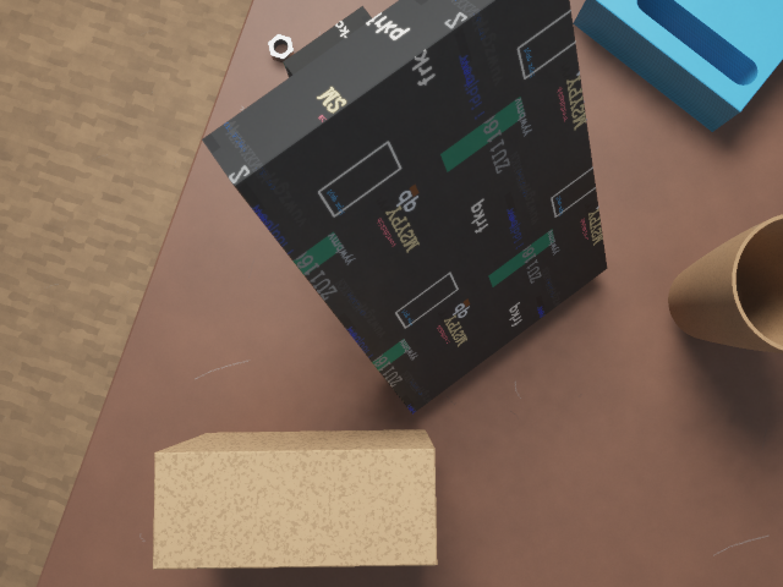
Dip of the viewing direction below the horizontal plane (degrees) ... 85
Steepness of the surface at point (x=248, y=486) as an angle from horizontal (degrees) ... 0
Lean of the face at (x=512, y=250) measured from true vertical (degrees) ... 32
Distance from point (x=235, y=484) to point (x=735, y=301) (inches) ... 11.1
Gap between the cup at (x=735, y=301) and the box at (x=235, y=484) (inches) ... 7.0
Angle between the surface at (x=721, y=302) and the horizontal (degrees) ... 87
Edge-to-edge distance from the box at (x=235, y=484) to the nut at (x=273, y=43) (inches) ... 10.3
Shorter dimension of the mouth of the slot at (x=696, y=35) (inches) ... 0.8
